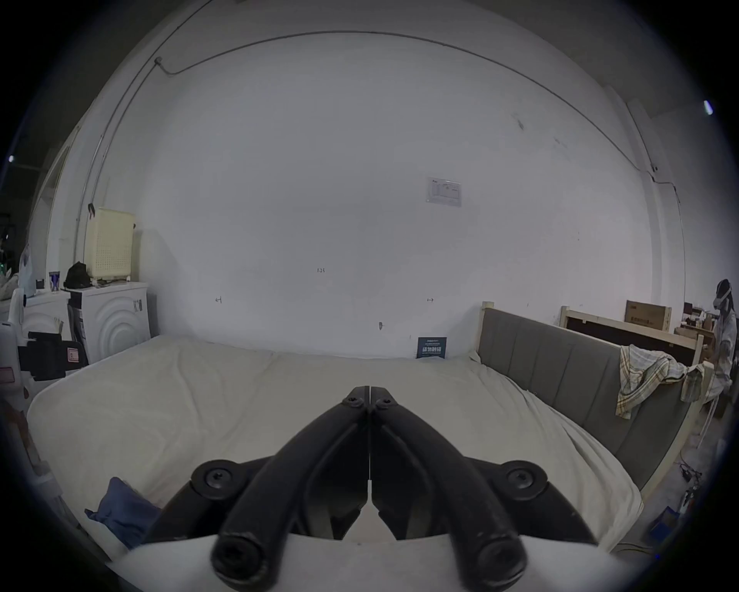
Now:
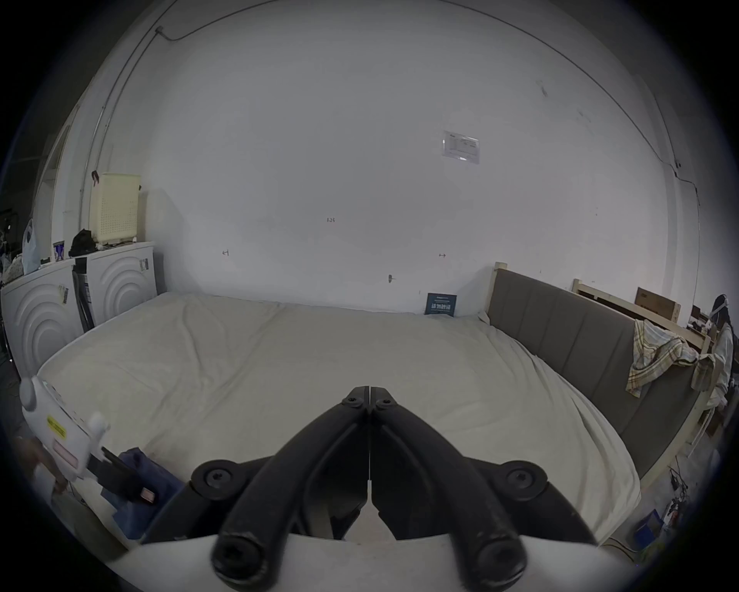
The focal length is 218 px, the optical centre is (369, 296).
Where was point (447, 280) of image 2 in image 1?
[437, 323]
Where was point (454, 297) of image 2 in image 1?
[444, 339]
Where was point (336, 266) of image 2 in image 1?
[327, 315]
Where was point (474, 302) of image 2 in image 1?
[464, 342]
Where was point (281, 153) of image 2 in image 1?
[272, 203]
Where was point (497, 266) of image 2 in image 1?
[484, 306]
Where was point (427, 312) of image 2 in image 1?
[419, 356]
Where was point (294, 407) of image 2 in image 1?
hidden
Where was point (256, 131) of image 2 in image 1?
[248, 179]
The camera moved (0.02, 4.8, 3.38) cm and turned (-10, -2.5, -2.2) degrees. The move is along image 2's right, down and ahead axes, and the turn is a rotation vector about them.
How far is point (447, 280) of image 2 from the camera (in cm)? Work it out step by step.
Match in image 1: (437, 323)
Lens distortion: small
Corrected for the turn = (437, 323) rotated by (10, 2.5, 2.2) degrees = (447, 288)
Parallax in y = 288 - 280 = 8 px, too small to triangulate
Estimated depth ≈ 117.8 cm
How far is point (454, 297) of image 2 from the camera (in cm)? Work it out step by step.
Match in image 1: (444, 339)
Lens distortion: small
Corrected for the turn = (444, 339) rotated by (10, 2.5, 2.2) degrees = (452, 304)
Parallax in y = 304 - 297 = 7 px, too small to triangulate
Estimated depth ≈ 120.5 cm
